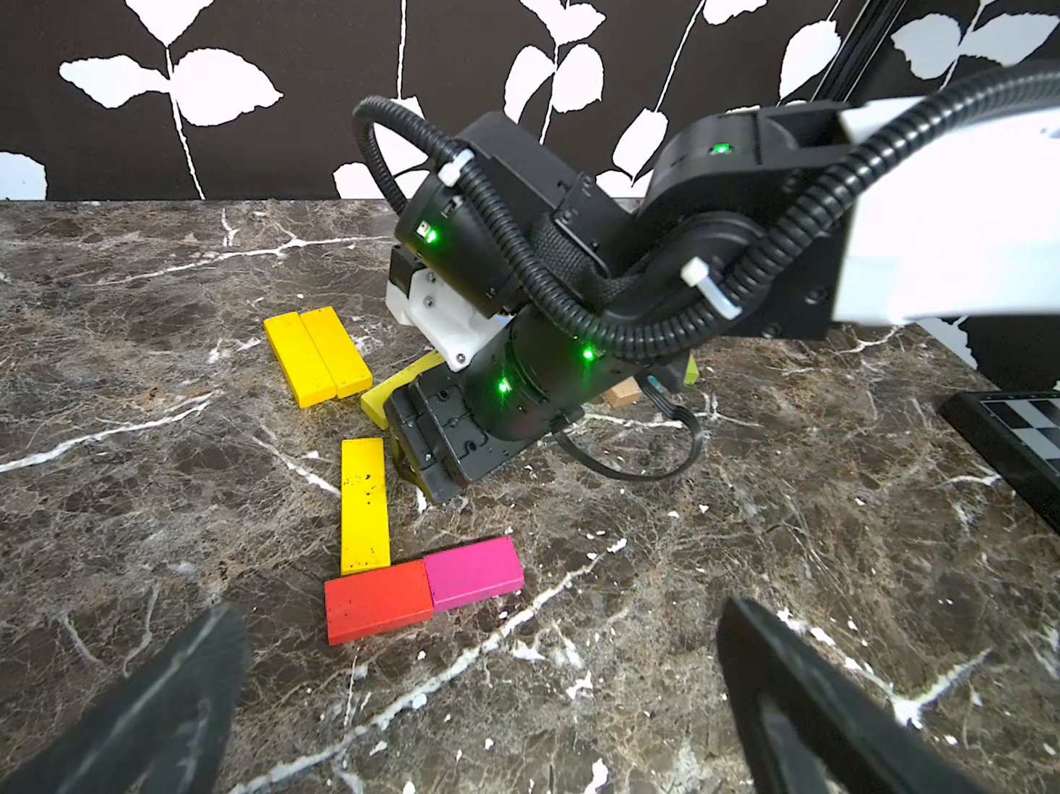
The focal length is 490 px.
Input: Report the longest visible dimension of the red bar at (377,602). [m] Leave out the unit.
Output: 0.059
